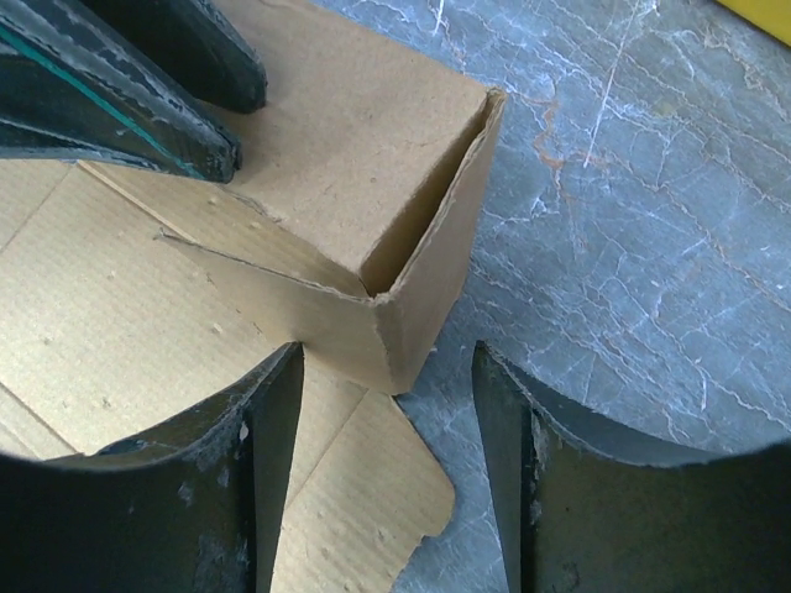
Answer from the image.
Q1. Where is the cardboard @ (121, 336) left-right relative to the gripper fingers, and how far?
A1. Left 4.2 in

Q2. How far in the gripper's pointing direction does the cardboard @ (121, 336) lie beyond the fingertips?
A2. 1.2 in

